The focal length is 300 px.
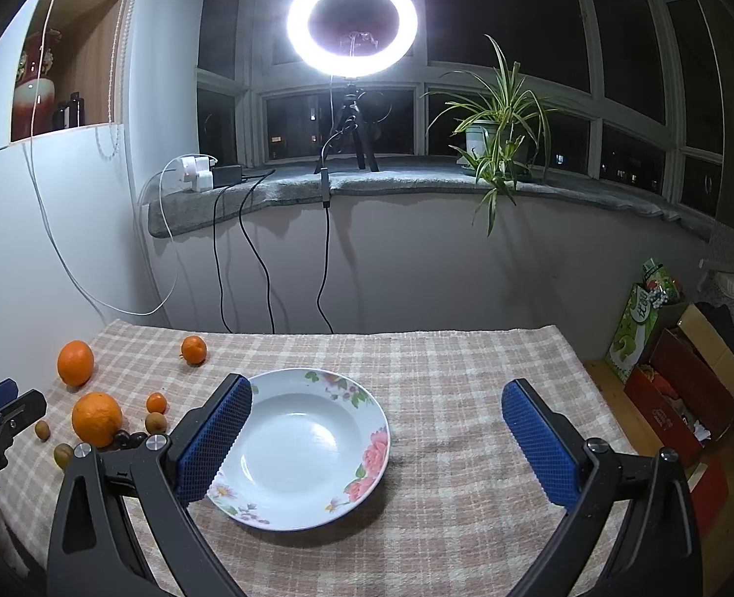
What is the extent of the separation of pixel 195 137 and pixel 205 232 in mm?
418

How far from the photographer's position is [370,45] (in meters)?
0.456

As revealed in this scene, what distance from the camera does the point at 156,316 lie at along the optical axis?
615 millimetres

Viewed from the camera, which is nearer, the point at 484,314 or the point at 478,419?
the point at 478,419

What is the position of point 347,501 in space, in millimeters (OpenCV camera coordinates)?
(-15, 149, 186)

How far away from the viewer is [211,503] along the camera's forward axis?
0.194m

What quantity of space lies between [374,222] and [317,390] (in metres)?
0.327

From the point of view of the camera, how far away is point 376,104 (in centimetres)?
108.3

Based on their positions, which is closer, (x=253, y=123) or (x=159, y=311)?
(x=159, y=311)

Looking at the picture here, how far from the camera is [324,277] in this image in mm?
581

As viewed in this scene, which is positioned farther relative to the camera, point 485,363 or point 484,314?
point 484,314

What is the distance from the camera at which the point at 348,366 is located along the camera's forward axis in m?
0.366

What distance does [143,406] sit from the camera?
283 millimetres

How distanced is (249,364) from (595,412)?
431 millimetres

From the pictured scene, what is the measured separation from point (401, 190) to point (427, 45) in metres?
0.986

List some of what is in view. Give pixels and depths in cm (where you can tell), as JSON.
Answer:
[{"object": "white floral plate", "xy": [372, 425], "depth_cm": 25.4}, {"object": "ring light", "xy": [352, 26]}, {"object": "checked cloth", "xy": [470, 366], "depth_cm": 35.2}]

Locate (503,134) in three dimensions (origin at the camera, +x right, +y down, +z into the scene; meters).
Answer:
(0.223, -0.268, 0.408)

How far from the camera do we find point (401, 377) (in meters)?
0.344
